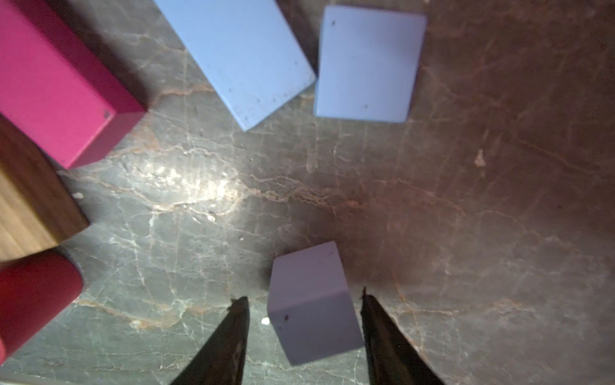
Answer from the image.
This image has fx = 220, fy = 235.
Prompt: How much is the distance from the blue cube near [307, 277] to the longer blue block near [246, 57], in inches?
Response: 2.9 inches

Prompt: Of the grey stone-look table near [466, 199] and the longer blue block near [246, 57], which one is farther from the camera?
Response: the grey stone-look table

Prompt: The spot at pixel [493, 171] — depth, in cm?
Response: 9.4 centimeters

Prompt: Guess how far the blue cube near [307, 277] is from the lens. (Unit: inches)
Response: 3.3 inches

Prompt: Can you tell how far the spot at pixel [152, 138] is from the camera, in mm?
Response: 84 millimeters

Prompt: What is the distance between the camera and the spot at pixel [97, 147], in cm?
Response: 7.4 centimeters

